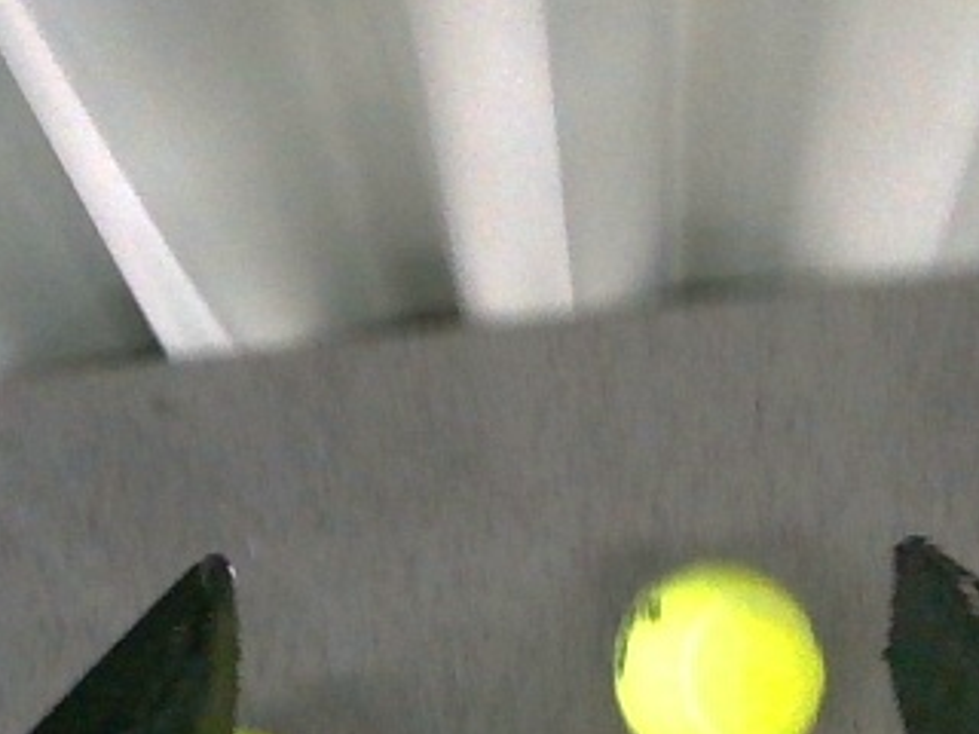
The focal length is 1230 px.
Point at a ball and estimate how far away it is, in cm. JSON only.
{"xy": [717, 662], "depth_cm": 41.6}
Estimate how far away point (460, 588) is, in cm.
50.2
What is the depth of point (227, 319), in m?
0.52
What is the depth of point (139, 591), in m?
0.51
